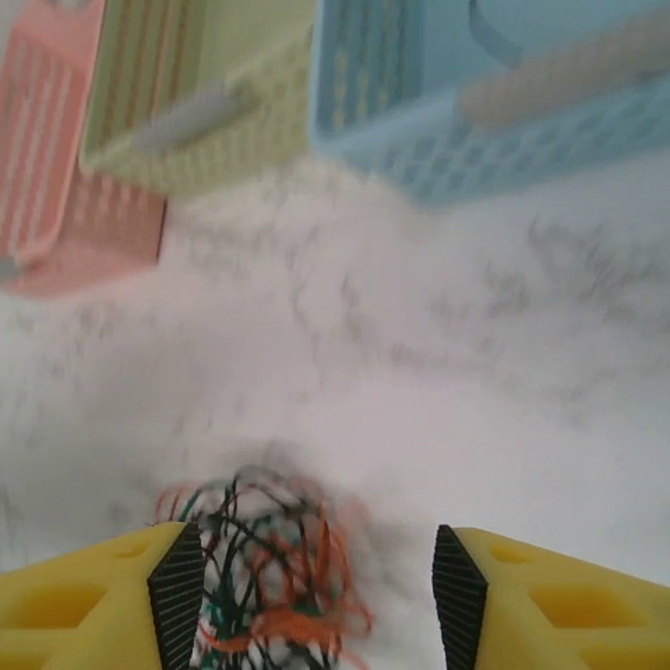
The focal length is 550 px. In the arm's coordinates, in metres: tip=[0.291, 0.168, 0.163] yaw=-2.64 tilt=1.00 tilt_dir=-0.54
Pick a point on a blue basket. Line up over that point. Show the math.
Blue basket: at (539, 97)
Going straight down, the gripper lands at: (571, 545)
Offset right in the picture ~ 0.032 m (measured in the arm's xy plane; from this camera angle, the point appears left of the landing spot)
Offset up in the picture ~ 0.132 m
Picture right, in the arm's axes = (cos(yaw), sin(yaw)) = (cos(-2.64), sin(-2.64)) = (-0.877, -0.481)
Picture up, in the arm's axes = (-sin(yaw), cos(yaw)) = (0.481, -0.877)
Move = offset right * picture right + offset up * picture up = 0.032 * (-0.877, -0.481) + 0.132 * (0.481, -0.877) = (0.035, -0.131) m
Target = tip + move = (0.291, 0.168) + (0.035, -0.131) = (0.326, 0.037) m
Length of the move = sqrt(0.035**2 + (-0.131)**2) = 0.136 m
Already lined up (within 0.02 m)? 0.136 >= 0.02, so no
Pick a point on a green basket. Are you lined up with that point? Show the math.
Green basket: at (204, 97)
Going straight down, the gripper lands at: (571, 545)
Offset right in the picture ~ -0.120 m
Offset up in the picture ~ 0.215 m
Picture right, in the arm's axes = (cos(yaw), sin(yaw)) = (cos(-2.64), sin(-2.64)) = (-0.877, -0.481)
Picture up, in the arm's axes = (-sin(yaw), cos(yaw)) = (0.481, -0.877)
Move = offset right * picture right + offset up * picture up = -0.120 * (-0.877, -0.481) + 0.215 * (0.481, -0.877) = (0.209, -0.131) m
Target = tip + move = (0.291, 0.168) + (0.209, -0.131) = (0.500, 0.037) m
Length of the move = sqrt(0.209**2 + (-0.131)**2) = 0.247 m
Lined up (within 0.02 m)? 0.247 >= 0.02, so no
